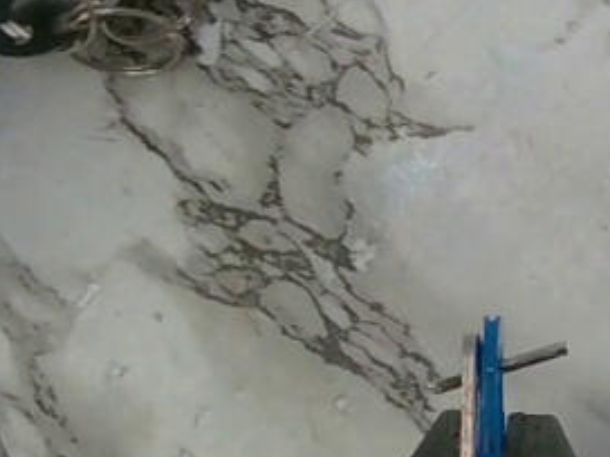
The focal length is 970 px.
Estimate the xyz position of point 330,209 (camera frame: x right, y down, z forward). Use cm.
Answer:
(0.6, -0.4, 19.5)

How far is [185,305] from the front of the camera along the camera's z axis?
0.669ft

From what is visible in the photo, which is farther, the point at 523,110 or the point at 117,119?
the point at 117,119

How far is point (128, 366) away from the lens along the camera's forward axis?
207 mm

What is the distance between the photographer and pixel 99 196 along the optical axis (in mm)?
216

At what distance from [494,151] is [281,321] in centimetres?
5.3

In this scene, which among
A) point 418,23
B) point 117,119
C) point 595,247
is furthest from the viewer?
point 117,119

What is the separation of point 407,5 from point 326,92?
23 millimetres

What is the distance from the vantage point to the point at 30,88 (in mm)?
227

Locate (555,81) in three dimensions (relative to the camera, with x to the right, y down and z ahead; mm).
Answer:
(47, -28, 181)

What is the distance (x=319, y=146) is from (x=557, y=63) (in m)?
0.049

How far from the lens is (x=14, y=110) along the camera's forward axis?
0.227 m

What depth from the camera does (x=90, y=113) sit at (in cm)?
22.0

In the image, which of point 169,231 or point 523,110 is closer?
point 523,110

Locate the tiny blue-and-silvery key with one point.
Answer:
[490,379]

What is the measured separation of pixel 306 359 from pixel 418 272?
2.8cm

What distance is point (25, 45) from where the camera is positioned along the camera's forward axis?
22.8cm

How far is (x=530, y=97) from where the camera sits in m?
0.182
